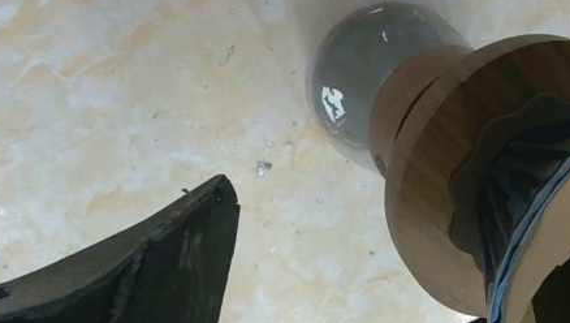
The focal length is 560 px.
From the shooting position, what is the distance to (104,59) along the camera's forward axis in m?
0.278

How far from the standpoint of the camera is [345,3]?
0.942 feet

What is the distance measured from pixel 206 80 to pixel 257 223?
0.087 meters

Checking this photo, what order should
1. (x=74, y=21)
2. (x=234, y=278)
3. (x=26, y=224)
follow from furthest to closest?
(x=234, y=278), (x=26, y=224), (x=74, y=21)

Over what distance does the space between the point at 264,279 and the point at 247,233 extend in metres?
0.032

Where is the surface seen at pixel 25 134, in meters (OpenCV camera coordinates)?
(-0.120, -0.013, 0.286)

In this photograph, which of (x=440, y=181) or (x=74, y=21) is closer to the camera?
(x=440, y=181)

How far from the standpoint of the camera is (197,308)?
0.123 meters

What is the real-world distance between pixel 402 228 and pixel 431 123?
37mm

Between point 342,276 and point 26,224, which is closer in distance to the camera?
point 26,224

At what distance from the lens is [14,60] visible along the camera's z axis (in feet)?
0.892

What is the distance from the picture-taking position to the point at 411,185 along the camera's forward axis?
0.168 meters

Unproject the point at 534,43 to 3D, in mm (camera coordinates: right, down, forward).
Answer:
(74, -35, 156)

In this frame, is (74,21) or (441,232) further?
(74,21)

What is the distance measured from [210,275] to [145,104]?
6.91 inches

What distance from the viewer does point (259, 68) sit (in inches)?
11.50

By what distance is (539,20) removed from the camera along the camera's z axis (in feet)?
1.012

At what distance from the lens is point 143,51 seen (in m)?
0.279

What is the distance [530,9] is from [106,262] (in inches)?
11.41

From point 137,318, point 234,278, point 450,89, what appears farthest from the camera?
point 234,278

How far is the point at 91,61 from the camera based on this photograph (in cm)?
27.7

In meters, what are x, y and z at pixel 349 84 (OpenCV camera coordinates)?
(0.032, -0.038, 0.271)

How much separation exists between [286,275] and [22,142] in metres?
0.156
